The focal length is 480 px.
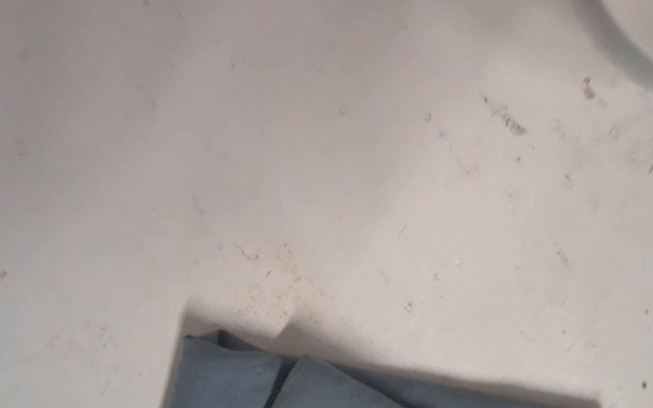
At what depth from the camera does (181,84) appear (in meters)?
0.22

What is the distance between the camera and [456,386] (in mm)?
198

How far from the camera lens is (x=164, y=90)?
0.22m

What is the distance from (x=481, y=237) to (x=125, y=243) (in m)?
0.15

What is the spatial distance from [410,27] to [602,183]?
0.316ft

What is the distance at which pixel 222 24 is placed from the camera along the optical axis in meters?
0.21

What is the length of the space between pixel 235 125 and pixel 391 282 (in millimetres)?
90

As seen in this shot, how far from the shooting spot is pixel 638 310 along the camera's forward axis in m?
0.18

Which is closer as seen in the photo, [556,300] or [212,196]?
[556,300]

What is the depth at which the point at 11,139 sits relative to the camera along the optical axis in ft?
0.76

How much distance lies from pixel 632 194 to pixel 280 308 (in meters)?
0.15

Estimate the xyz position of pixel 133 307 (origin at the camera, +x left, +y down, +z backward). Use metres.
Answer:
(0.086, 0.045, -0.224)

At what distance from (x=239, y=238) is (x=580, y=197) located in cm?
14.4

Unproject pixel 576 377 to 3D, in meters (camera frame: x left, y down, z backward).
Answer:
(-0.107, 0.069, -0.189)

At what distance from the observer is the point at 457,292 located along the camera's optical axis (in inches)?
7.77

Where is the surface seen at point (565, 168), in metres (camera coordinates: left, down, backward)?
(-0.097, -0.013, -0.189)

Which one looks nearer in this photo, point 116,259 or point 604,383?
point 604,383

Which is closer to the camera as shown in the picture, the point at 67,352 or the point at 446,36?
the point at 446,36

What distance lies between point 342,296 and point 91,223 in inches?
4.57

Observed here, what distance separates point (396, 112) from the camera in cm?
20.1

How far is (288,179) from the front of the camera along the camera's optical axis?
210 mm
